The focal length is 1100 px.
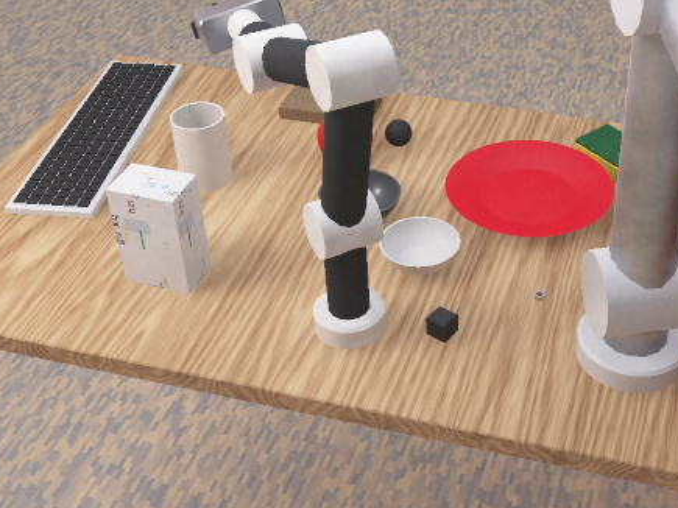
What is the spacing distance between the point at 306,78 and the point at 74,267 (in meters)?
0.533

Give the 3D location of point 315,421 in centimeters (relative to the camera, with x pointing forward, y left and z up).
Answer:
(230.0, 4.6, -34.3)

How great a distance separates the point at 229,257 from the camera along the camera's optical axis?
5.023 feet

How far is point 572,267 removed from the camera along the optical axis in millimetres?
1467

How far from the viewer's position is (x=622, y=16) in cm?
103.4

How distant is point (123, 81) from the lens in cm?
189.8

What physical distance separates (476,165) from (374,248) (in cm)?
23.2

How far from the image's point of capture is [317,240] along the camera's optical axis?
50.81 inches

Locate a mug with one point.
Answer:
[203, 144]

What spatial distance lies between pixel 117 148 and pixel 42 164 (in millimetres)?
111

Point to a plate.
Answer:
(529, 187)

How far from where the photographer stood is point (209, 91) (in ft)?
6.206

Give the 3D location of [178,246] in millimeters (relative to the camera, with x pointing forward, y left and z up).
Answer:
(1427, 203, 10)

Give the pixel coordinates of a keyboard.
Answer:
(95, 142)

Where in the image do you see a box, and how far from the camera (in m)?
[159,228], 1.419 m

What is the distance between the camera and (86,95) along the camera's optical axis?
1873 millimetres

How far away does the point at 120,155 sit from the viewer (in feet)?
5.657
